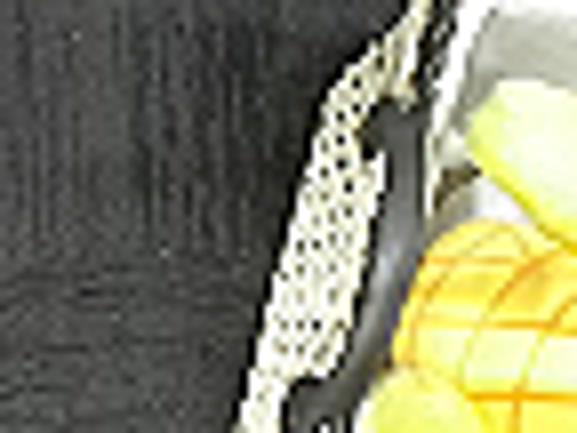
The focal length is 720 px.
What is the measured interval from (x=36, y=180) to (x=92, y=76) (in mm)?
69

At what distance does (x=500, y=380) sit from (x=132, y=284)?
0.258 m

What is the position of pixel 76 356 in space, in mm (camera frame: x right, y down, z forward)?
(-120, 80, 412)

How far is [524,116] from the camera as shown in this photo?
0.865 feet

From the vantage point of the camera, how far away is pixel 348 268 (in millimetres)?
324

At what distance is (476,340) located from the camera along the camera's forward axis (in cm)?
22.6

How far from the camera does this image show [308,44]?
0.472 meters

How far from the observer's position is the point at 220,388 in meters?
0.428

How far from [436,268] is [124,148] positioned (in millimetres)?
245

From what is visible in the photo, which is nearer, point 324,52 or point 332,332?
point 332,332

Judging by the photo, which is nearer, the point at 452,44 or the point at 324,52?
the point at 452,44

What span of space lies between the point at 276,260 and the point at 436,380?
0.223 m

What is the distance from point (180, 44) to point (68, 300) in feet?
0.549

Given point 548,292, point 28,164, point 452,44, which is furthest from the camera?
point 28,164

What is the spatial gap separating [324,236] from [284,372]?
0.073 m

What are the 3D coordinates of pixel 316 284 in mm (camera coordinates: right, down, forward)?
(15, 35, 360)

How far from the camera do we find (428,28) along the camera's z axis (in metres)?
0.314

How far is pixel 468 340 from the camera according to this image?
0.228 m

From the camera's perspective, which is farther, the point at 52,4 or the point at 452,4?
the point at 52,4

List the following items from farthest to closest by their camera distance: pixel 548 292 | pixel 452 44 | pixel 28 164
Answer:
1. pixel 28 164
2. pixel 452 44
3. pixel 548 292

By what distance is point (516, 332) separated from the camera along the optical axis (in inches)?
8.66

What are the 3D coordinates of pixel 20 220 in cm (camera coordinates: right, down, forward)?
(-14.9, 0.3, 41.6)

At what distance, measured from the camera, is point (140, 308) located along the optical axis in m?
0.424
